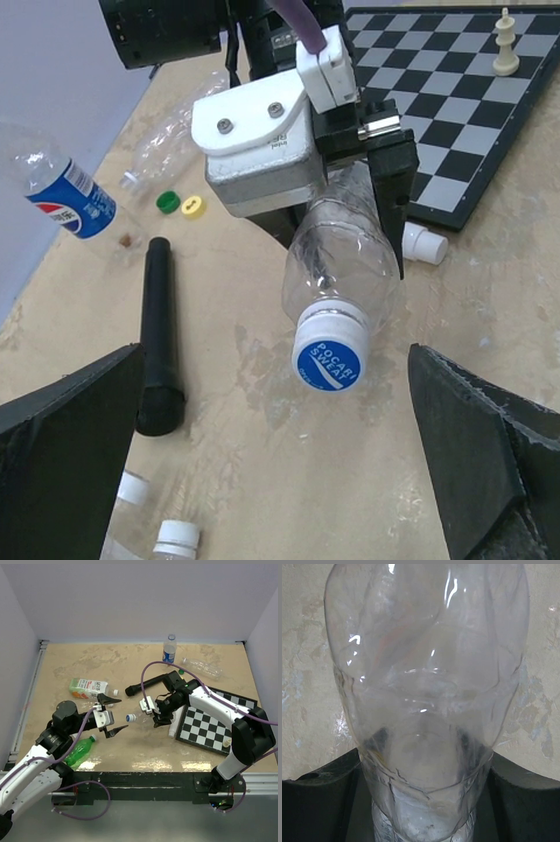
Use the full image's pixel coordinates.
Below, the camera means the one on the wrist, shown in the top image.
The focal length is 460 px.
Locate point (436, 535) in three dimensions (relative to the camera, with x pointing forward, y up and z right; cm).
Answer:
(29.4, -17.0, 10.4)

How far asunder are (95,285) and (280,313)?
0.272 meters

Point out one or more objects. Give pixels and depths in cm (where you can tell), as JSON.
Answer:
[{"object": "round blue-and-white plastic screw cap", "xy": [328, 354], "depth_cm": 17.2}, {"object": "clear crinkled plastic bottle", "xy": [345, 251]}]

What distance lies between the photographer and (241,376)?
42.2 centimetres

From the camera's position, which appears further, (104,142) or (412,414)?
(104,142)

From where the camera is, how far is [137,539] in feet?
1.239

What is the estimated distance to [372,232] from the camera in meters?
0.221

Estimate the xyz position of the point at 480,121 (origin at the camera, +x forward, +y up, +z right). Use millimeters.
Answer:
(443, 158, 199)

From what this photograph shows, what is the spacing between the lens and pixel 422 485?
1.031ft

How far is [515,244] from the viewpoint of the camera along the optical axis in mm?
381

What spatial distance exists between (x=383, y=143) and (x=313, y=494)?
26.4cm

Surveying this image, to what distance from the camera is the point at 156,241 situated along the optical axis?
21.20 inches

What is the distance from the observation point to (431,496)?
308 millimetres

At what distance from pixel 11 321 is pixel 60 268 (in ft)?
0.300

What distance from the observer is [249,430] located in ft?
1.281

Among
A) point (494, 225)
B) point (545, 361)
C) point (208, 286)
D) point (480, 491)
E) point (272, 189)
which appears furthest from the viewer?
point (208, 286)

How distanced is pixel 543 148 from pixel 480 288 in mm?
164

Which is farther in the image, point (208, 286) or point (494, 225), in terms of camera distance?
point (208, 286)
